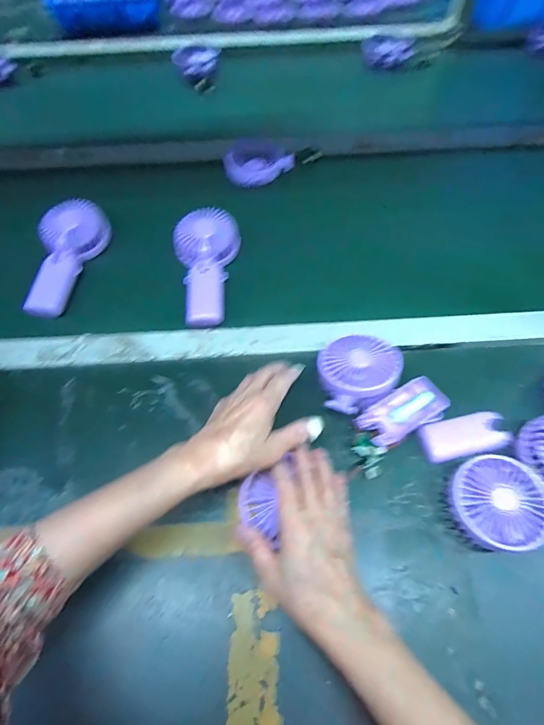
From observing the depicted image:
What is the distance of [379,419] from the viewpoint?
1.431 ft

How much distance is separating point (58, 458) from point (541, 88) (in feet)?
4.522

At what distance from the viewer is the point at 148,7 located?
996 millimetres

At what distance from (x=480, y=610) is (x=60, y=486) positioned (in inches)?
17.51

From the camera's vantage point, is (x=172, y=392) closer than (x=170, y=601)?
No

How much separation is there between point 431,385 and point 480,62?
1001 mm

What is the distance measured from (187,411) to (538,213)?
709mm

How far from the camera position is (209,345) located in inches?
20.19

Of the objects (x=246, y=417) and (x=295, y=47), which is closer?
(x=246, y=417)

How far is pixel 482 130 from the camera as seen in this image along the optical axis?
724mm

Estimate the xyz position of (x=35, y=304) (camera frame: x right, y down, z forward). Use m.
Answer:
(-0.324, -0.079, 0.536)

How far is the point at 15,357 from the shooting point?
512 mm

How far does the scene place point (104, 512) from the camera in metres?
0.308

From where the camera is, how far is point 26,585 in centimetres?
28.4

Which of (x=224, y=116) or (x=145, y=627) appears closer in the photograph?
(x=145, y=627)

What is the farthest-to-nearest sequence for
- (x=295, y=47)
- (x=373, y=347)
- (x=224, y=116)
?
(x=295, y=47), (x=224, y=116), (x=373, y=347)

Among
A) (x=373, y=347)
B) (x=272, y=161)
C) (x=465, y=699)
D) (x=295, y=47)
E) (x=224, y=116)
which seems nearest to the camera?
(x=465, y=699)

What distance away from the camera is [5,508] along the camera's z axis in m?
0.420

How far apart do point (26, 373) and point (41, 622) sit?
11.59 inches

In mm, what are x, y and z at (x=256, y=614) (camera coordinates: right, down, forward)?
(-14, 238, 370)

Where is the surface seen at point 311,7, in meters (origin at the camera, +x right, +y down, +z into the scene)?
(0.096, -0.868, 0.960)

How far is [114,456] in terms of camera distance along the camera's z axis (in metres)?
0.449

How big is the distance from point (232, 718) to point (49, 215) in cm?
64.5
